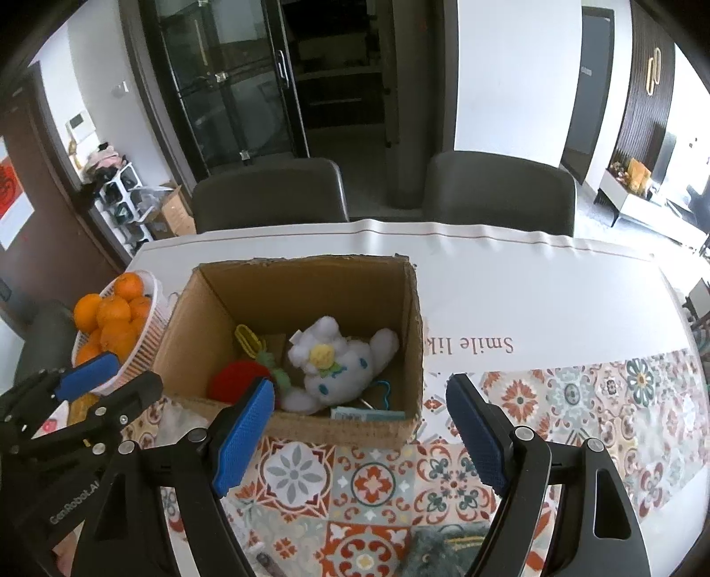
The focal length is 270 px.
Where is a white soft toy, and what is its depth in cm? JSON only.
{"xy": [341, 367], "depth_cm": 27.1}
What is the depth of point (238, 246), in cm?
51.3
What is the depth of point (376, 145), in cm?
229.4
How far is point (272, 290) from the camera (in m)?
0.287
